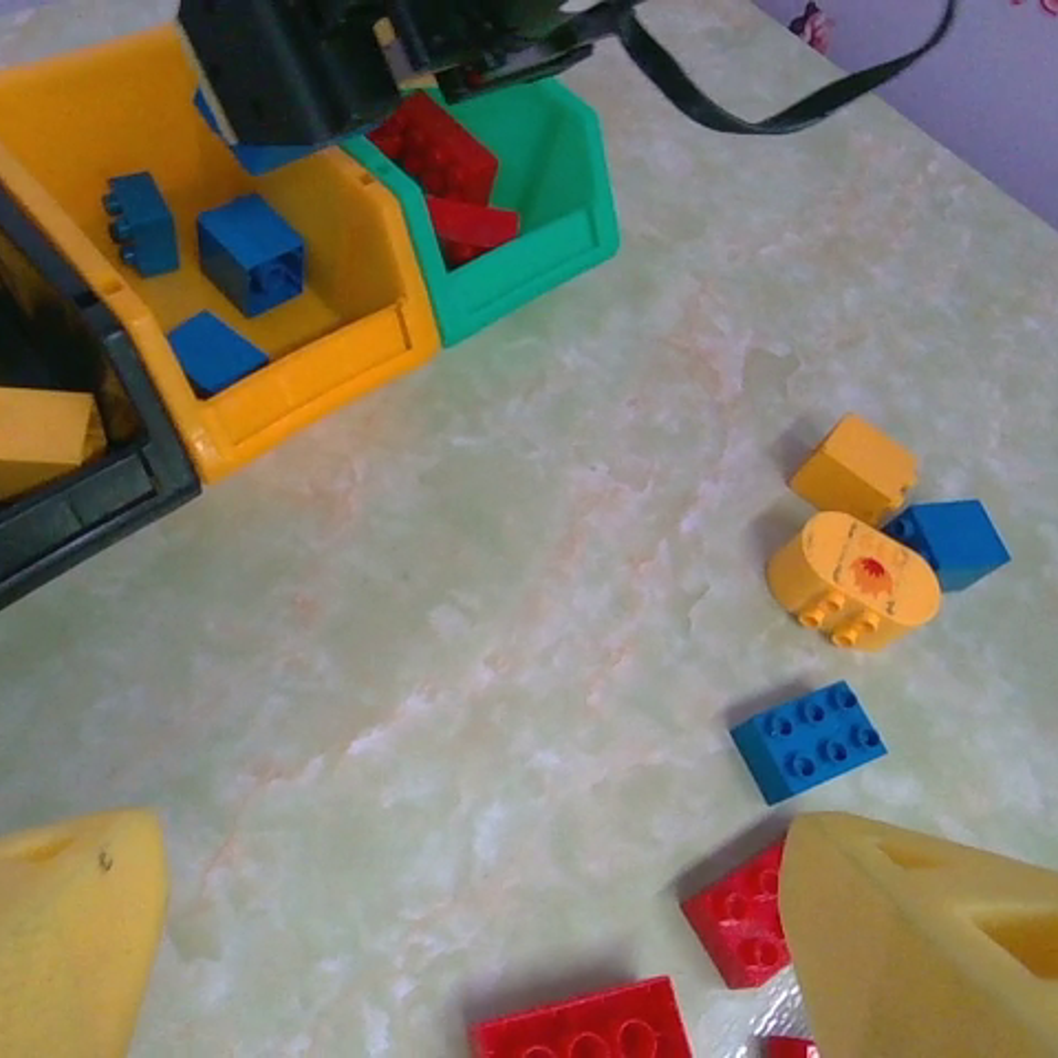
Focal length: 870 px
Find the distance between the rounded yellow lego located at (854, 578) and the blue lego located at (810, 741).
7.2 centimeters
is the blue lego located at (810, 741) thinner than 1.4 centimeters across
(yes/no)
no
How long is the blue lego located at (810, 741), as best you can tell?
5.1 centimeters
